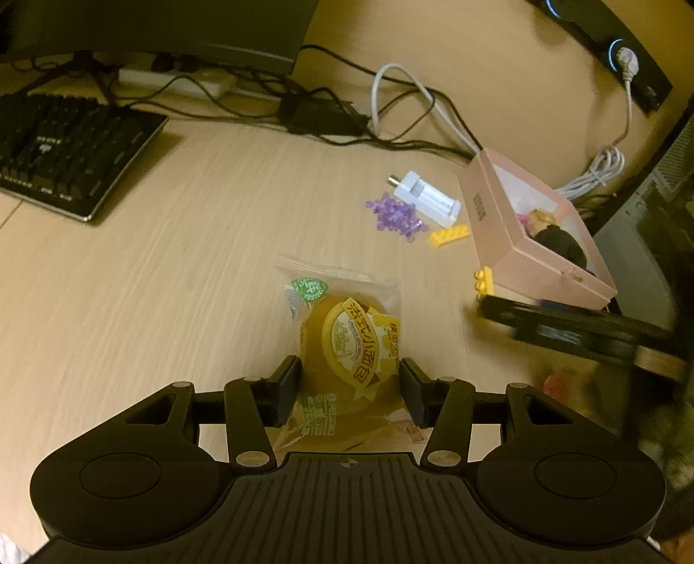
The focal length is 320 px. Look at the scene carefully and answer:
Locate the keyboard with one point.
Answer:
[65, 156]

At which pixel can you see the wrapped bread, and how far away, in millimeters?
(347, 342), 143 millimeters

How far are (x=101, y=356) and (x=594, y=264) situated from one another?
550 mm

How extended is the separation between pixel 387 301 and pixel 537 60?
44.5 centimetres

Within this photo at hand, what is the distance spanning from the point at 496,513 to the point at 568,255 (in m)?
0.381

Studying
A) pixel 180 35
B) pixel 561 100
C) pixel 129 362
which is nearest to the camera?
pixel 129 362

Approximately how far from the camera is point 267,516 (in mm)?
46

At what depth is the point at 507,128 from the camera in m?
0.421

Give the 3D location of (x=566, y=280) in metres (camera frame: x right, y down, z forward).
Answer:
(0.248, -0.010, 0.316)

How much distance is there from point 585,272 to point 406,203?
8.88 inches

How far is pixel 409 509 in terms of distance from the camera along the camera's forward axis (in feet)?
0.155

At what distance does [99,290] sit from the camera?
0.180 metres

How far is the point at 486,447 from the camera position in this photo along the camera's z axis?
8.28 inches

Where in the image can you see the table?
(173, 282)

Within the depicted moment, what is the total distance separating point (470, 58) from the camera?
1.141 ft

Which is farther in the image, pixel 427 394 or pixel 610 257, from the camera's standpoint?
pixel 610 257

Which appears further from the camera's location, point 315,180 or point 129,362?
point 315,180

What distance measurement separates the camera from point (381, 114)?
43.3 centimetres

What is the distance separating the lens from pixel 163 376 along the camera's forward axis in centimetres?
17.0

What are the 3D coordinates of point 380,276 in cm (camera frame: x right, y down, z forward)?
(2.8, -1.1, 28.1)
